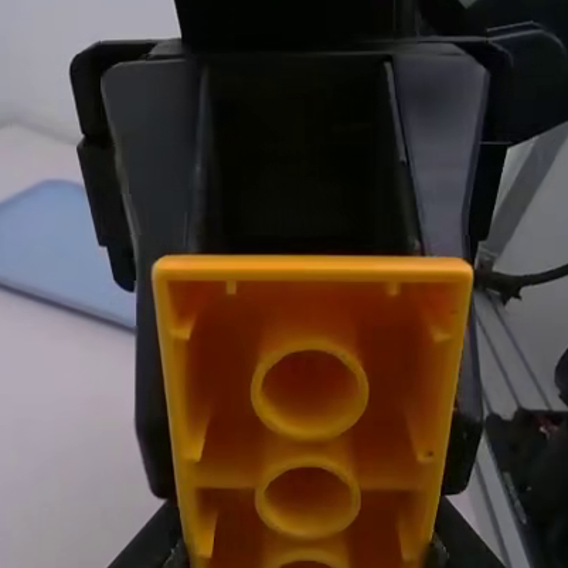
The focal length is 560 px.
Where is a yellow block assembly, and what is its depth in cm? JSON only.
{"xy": [312, 366], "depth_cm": 7.0}
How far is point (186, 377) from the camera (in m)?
0.064
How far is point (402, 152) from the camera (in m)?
0.095
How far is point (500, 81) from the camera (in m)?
0.126
